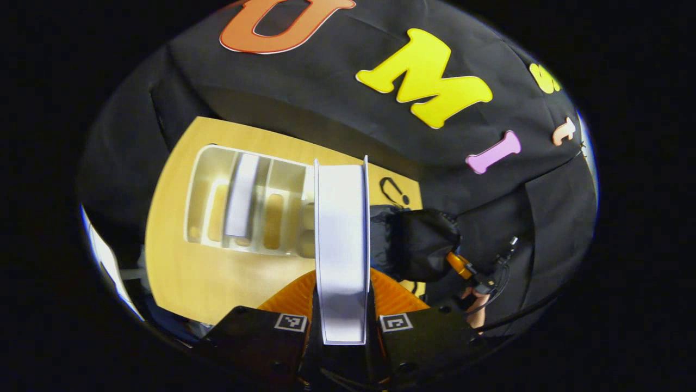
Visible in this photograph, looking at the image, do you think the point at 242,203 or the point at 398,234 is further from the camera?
the point at 398,234

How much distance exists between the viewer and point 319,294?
10.4 cm

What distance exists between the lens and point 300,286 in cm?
10.6

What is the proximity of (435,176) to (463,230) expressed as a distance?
0.422 meters

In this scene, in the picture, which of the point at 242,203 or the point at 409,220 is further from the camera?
the point at 409,220

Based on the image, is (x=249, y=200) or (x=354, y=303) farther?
(x=249, y=200)

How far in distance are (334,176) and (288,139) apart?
1.799 ft

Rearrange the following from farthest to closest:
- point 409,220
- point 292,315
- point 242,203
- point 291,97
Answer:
point 409,220
point 291,97
point 242,203
point 292,315

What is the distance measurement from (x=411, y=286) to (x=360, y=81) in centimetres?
89.9

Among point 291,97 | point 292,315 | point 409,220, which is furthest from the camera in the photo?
point 409,220

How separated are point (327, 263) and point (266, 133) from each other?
1.964 ft

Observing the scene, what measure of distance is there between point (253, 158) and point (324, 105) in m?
0.318

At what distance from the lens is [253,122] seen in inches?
19.30

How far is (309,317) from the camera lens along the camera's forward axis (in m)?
0.068

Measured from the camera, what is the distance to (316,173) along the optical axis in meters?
0.122

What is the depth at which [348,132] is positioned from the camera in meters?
0.555

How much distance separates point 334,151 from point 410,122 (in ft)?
1.051

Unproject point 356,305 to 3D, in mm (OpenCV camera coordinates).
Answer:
(7, 91, 106)

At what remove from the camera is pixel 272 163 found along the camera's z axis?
0.333 metres

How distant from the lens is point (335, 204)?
12.0 centimetres

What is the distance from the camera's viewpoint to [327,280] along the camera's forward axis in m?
0.111

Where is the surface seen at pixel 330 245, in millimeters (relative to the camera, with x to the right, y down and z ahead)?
(-12, 37, 116)

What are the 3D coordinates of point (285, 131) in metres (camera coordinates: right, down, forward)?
(-0.222, -0.275, 0.553)
